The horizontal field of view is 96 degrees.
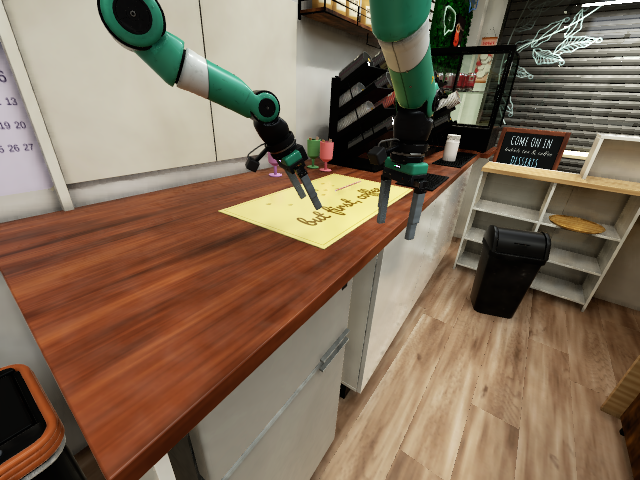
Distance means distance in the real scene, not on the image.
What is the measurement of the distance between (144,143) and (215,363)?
845 mm

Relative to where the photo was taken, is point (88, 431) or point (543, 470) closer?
point (88, 431)

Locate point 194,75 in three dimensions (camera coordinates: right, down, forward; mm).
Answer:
(-217, -285, 500)

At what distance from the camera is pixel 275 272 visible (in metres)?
0.582

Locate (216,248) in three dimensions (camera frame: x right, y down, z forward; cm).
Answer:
(-23.7, 1.9, 66.0)

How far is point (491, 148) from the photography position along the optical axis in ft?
8.058

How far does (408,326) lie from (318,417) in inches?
40.56

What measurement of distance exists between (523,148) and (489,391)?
2209 mm

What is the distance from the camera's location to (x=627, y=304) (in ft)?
6.600

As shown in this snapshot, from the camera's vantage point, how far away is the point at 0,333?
0.793 m

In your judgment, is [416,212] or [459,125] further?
[459,125]

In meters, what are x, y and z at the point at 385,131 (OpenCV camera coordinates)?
(0.300, -0.497, 1.322)

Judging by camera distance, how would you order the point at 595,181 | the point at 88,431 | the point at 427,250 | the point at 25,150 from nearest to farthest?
the point at 88,431, the point at 25,150, the point at 427,250, the point at 595,181

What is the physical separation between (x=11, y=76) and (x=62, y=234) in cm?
38.4

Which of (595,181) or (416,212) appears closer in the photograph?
(416,212)

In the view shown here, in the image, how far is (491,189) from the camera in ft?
7.439

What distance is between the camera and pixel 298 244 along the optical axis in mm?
697

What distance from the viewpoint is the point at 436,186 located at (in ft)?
3.984

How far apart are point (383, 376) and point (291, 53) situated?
1.590m

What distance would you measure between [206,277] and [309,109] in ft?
4.124

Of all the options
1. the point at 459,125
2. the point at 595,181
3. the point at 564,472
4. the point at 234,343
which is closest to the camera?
the point at 234,343

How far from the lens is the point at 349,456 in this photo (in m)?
1.100

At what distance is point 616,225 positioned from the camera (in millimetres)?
1879
